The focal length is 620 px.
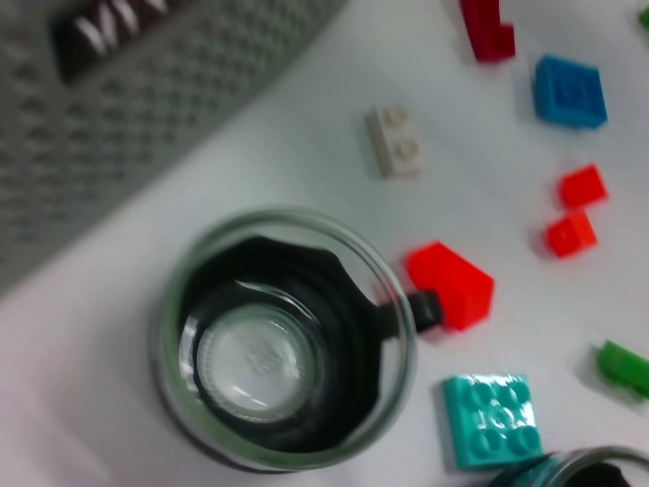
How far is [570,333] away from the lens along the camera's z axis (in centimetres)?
26.6

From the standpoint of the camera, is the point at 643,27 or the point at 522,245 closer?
the point at 522,245

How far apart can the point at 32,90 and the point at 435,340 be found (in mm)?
172

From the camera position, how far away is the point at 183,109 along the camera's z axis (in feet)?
0.620

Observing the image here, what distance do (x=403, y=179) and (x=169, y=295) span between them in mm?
132

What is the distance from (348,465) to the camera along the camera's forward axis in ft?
0.710

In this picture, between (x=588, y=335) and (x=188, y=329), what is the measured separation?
0.172 meters

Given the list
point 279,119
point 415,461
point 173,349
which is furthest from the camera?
point 279,119

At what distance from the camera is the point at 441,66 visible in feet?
0.989

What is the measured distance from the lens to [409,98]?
0.943 feet

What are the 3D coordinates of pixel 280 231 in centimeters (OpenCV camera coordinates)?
(-1.2, -0.5, 20.0)

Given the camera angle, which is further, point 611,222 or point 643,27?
point 643,27

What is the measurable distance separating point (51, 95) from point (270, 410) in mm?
124

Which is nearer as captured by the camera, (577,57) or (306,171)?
(306,171)

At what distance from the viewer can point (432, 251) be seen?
0.249 meters

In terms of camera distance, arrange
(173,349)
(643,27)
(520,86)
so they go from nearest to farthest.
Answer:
1. (173,349)
2. (520,86)
3. (643,27)

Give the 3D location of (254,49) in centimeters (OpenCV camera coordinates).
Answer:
(-2.1, -6.5, 20.3)

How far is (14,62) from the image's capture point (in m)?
0.116

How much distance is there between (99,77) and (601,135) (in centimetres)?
26.3

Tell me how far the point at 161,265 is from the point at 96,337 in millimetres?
33

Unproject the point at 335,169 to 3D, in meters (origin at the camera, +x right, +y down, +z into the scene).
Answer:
(0.007, -0.033, 0.260)

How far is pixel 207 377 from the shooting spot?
207mm

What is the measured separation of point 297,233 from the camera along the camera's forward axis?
201 mm
